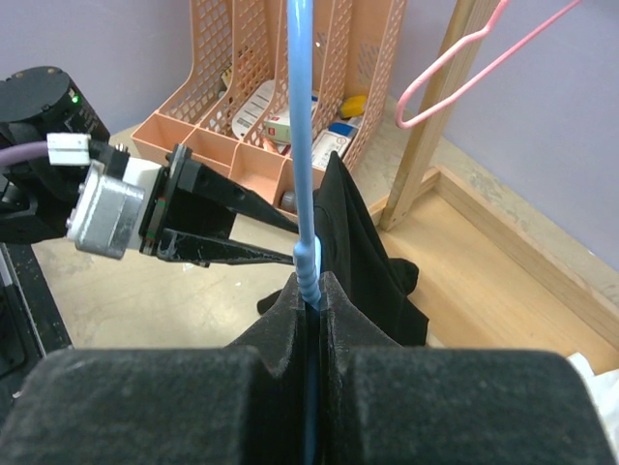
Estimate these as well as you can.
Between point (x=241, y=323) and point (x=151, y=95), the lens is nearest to point (x=241, y=323).
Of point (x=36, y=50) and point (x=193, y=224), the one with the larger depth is point (x=36, y=50).
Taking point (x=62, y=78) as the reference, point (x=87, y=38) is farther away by thirty-seven centimetres.
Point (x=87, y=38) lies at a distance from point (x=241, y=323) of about fifty-two centimetres.
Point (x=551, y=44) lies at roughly fifty centimetres from the camera.
